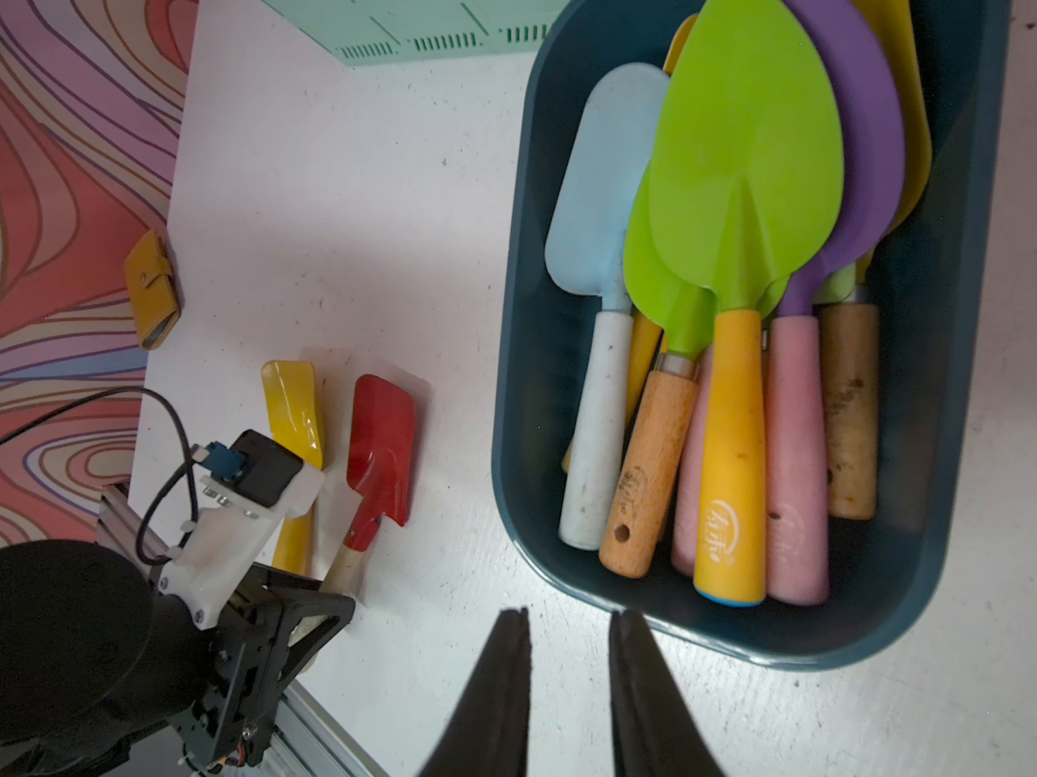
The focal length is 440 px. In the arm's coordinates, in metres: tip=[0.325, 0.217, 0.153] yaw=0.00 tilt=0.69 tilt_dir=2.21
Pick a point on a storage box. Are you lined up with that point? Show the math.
Storage box: pixel (886, 554)
Spot straight below the gripper: (683, 534)
Error right in the picture ≈ 0.072 m
Error up in the picture ≈ 0.001 m
Picture right, in the arm's axes = (cos(yaw), sin(yaw)) = (cos(0.00), sin(0.00)) = (1.000, 0.000)
Picture up, in the arm's axes = (-sin(yaw), cos(yaw)) = (0.000, 1.000)
Move = error right × picture right + error up × picture up = 0.072 × (1.000, 0.000) + 0.001 × (0.000, 1.000) = (0.072, 0.001) m
Goal = tip + move = (0.325, 0.217) + (0.072, 0.001) = (0.397, 0.218) m
Distance to move = √(0.072² + 0.001²) = 0.072 m
Lined up (within 0.02 m)? 0.072 ≥ 0.02, so no
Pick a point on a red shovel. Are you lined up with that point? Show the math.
Red shovel: pixel (381, 438)
Spot straight below the gripper: (683, 534)
Error right in the picture ≈ -0.223 m
Error up in the picture ≈ 0.031 m
Picture right, in the arm's axes = (cos(yaw), sin(yaw)) = (cos(0.00), sin(0.00)) = (1.000, 0.000)
Picture up, in the arm's axes = (-sin(yaw), cos(yaw)) = (0.000, 1.000)
Move = error right × picture right + error up × picture up = -0.223 × (1.000, 0.000) + 0.031 × (0.000, 1.000) = (-0.223, 0.031) m
Goal = tip + move = (0.325, 0.217) + (-0.223, 0.031) = (0.102, 0.248) m
Distance to move = √((-0.223)² + 0.031²) = 0.225 m
Lined up (within 0.02 m)? 0.225 ≥ 0.02, so no
